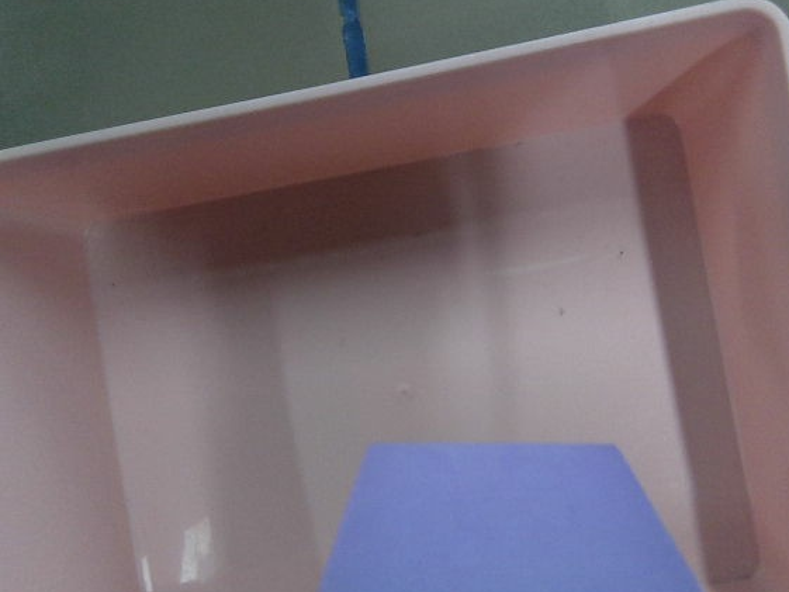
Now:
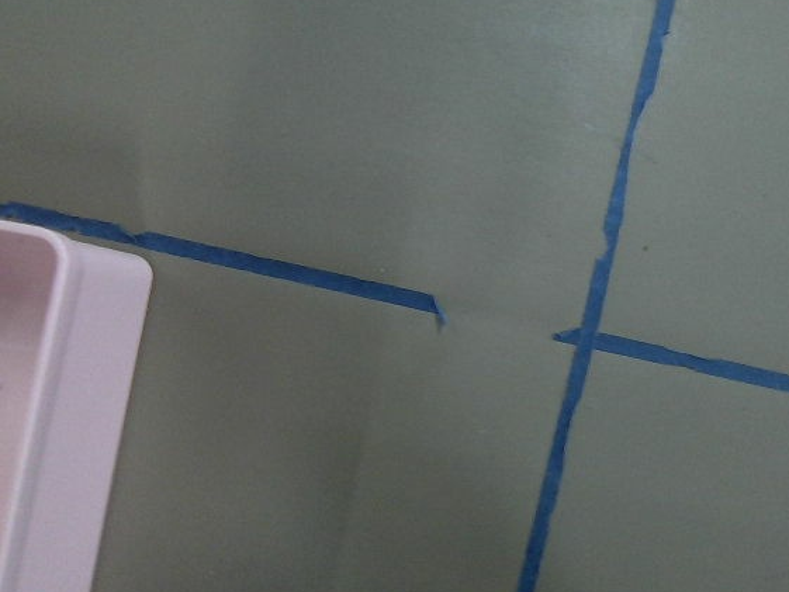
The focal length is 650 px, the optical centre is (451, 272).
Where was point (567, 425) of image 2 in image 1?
out of view
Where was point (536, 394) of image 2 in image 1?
out of view
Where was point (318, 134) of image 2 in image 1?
out of view
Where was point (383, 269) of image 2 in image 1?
out of view
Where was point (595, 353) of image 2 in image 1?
out of view
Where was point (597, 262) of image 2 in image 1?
out of view
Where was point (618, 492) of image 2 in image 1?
out of view
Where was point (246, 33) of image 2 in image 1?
out of view
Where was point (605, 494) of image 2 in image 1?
out of view
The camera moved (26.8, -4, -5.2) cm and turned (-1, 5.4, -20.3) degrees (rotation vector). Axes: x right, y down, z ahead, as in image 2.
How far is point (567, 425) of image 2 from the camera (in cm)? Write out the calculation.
Match in image 1: out of view, so can't triangulate
Depth by eye ≈ 37.0 cm
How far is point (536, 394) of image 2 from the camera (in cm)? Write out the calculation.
Match in image 1: out of view, so can't triangulate
Depth by eye ≈ 37.0 cm
